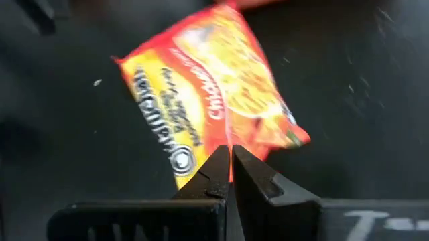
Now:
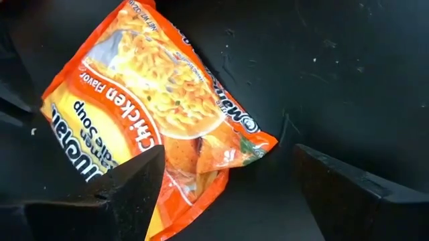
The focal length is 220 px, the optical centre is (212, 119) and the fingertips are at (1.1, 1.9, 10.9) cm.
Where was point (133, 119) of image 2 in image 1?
[210, 92]
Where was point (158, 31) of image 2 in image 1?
[243, 34]
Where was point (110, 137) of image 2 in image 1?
[188, 102]
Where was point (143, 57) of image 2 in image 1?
[228, 50]
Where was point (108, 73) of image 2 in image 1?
[196, 54]
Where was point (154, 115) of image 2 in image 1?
[226, 94]
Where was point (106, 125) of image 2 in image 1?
[187, 92]
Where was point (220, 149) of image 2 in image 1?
[272, 130]
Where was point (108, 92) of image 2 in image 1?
[193, 68]
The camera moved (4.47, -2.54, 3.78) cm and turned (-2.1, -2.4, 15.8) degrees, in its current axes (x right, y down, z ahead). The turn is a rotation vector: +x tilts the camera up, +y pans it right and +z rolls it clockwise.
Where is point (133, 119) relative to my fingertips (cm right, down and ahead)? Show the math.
In image 1: (210, 92)
Lens distortion: small
Without the rotation = (210, 92) rotated by (2.1, 2.4, -15.8) degrees = (211, 84)
Disparity in x = 211 − 133 = 78 px
Pixels from centre = 211 − 212 = -1 px
Depth = (focal length × move right − pixels from centre × move ahead) ÷ disparity = (220 × 4.47 − (-1) × 3.78) ÷ 78 = (983.4 − (-3.78)) ÷ 78 = 987.18 ÷ 78 = 12.7 cm
Right of the camera = (x − centre x) × depth ÷ focal length = (133 − 212) × 12.7 ÷ 220 = -4.6 cm
Down from the camera = (y − centre y) × depth ÷ focal length = (119 − 119) × 12.7 ÷ 220 = 0.0 cm
From the fingertips = (right, down, depth) − fingertips = (-4.6, 0.0, 12.7) − (1.1, 1.9, 10.9) = (-5.7, -1.9, 1.8) cm
Would closing now pinch that exact spot? no
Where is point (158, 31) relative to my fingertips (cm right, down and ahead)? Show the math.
In image 1: (243, 34)
Lens distortion: small
Without the rotation = (243, 34) rotated by (2.1, 2.4, -15.8) degrees = (227, 18)
Disparity in x = 227 − 158 = 69 px
Pixels from centre = 227 − 212 = 15 px
Depth = (focal length × move right − pixels from centre × move ahead) ÷ disparity = (220 × 4.47 − 15 × 3.78) ÷ 69 = (983.4 − 56.7) ÷ 69 = 926.7 ÷ 69 = 13.4 cm
Right of the camera = (x − centre x) × depth ÷ focal length = (158 − 212) × 13.4 ÷ 220 = -3.3 cm
Down from the camera = (y − centre y) × depth ÷ focal length = (31 − 119) × 13.4 ÷ 220 = -5.4 cm
From the fingertips = (right, down, depth) − fingertips = (-3.3, -5.4, 13.4) − (1.1, 1.9, 10.9) = (-4.4, -7.3, 2.5) cm
Would closing now pinch that exact spot? no
